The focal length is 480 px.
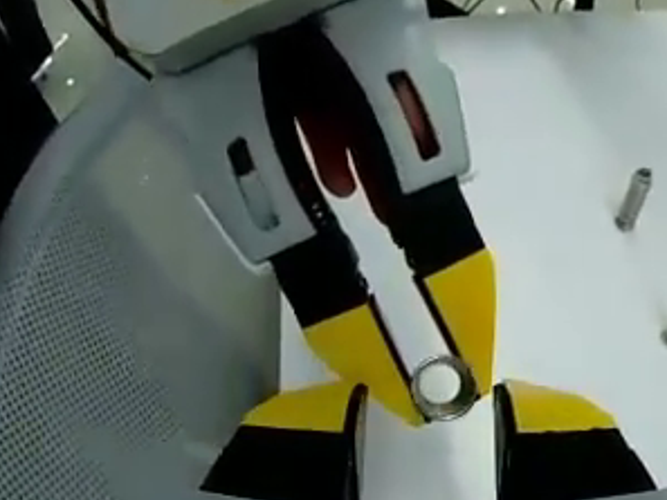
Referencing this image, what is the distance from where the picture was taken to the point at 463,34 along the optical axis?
50.4cm

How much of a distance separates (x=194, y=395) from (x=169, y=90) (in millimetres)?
230

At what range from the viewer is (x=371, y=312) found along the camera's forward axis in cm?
13.1

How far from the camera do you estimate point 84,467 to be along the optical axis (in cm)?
22.1

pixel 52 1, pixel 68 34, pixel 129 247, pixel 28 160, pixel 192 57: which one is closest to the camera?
pixel 192 57

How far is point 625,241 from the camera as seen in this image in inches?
12.05

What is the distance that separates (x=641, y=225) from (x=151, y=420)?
372 millimetres

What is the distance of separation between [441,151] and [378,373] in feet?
0.217

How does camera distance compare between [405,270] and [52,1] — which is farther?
[52,1]

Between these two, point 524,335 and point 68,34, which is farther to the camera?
point 68,34

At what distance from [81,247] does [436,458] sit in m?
0.235

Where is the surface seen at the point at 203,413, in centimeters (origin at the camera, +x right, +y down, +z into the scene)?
(-9.0, 11.1, 30.0)

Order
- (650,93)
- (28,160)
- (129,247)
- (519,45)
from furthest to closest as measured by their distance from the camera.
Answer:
(519,45)
(650,93)
(129,247)
(28,160)

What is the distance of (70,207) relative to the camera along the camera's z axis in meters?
0.247

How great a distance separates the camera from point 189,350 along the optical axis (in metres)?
0.306

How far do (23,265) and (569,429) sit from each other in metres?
0.251

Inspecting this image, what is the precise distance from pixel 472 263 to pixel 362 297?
0.032 metres

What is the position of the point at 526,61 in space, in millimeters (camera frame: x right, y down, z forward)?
(207, -204, 456)

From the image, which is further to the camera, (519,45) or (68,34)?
(68,34)

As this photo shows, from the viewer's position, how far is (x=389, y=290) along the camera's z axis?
0.324m

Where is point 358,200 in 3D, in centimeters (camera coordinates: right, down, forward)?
(2.0, -3.9, 37.9)

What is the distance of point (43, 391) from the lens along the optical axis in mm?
212

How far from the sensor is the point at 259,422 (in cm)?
9.6
